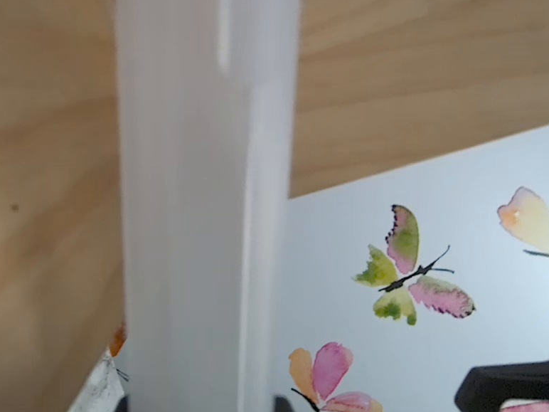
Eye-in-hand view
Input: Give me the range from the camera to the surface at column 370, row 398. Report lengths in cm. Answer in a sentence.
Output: Seen from the camera, the surface at column 370, row 398 lies at a depth of 63.9 centimetres.
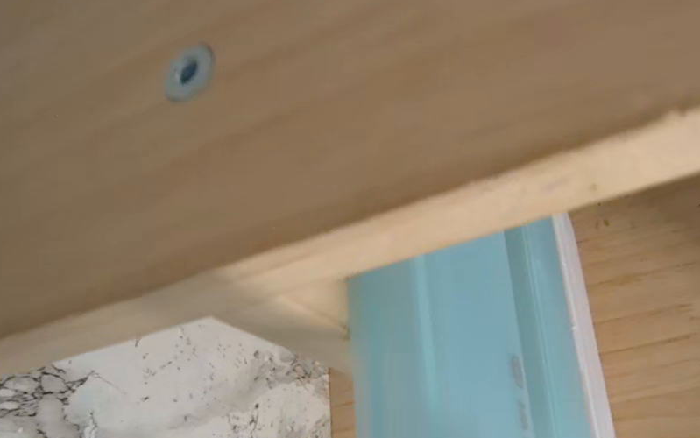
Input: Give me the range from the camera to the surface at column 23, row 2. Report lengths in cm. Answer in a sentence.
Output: Seen from the camera, the surface at column 23, row 2 lies at a depth of 14.6 centimetres.
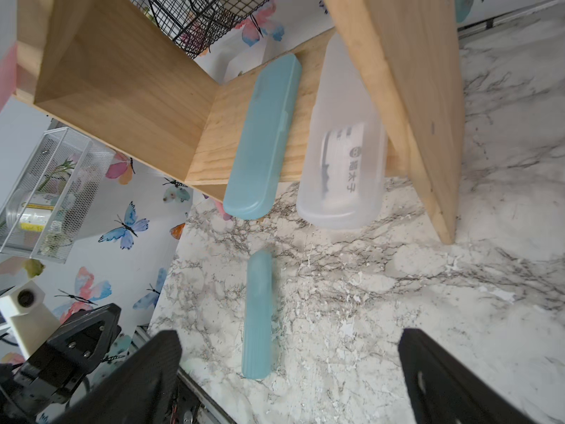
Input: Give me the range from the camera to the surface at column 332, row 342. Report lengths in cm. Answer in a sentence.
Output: Seen from the camera, the surface at column 332, row 342 lies at a depth of 38.7 centimetres.
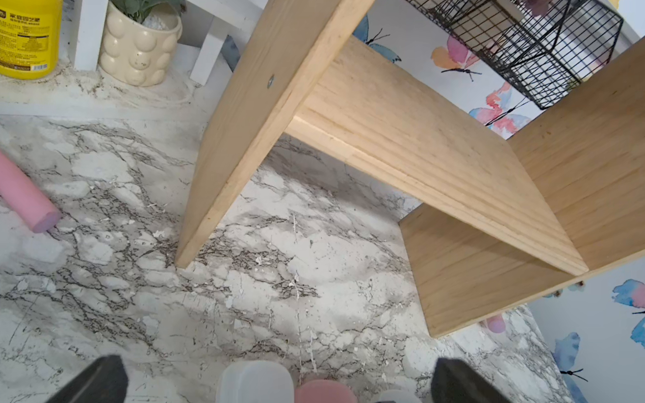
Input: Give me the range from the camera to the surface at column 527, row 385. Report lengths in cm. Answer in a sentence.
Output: Seen from the camera, the surface at column 527, row 385 lies at a depth of 60.8 centimetres.
